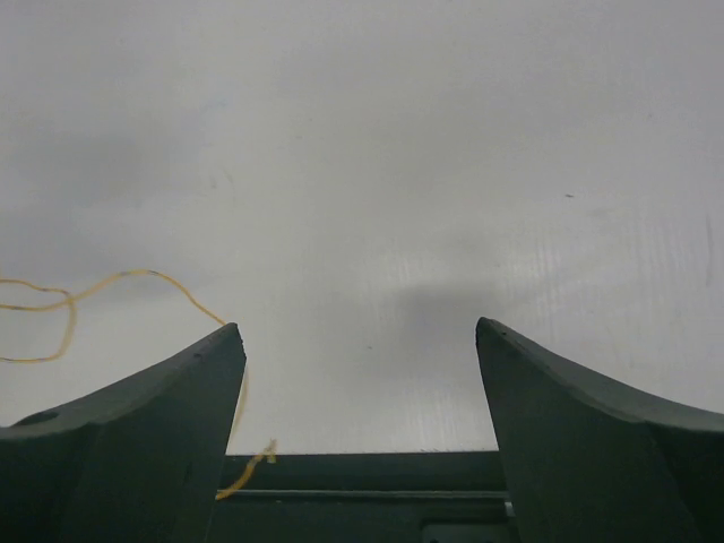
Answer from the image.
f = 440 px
Please report how much more distance separates the camera from pixel (13, 242) than from pixel (543, 180). Report lengths in cm. Roughly is fine. Reply in plain English.
=> The offset in depth of pixel (13, 242) relative to pixel (543, 180) is 11cm.
Is pixel (233, 474) at a shallower depth than pixel (655, 208)? Write 1 for yes and 0 for no.
=> 0
Check: pixel (433, 198) nearer than 80cm to camera? Write 1 for yes and 0 for no.
=> 1
